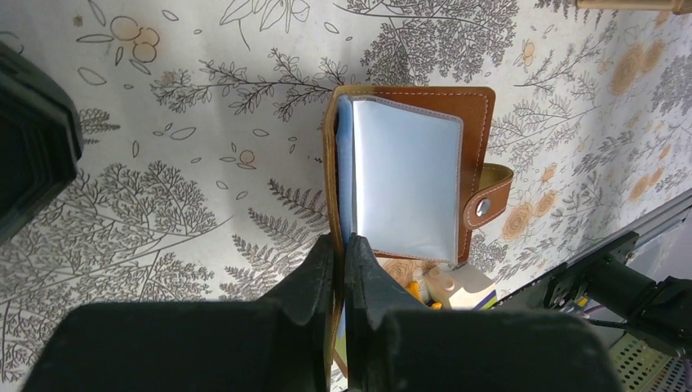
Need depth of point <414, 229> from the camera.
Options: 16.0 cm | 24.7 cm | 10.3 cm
16.0 cm
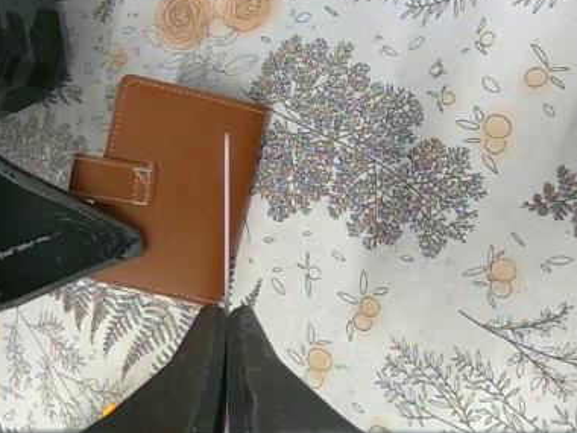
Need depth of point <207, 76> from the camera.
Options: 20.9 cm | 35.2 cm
35.2 cm
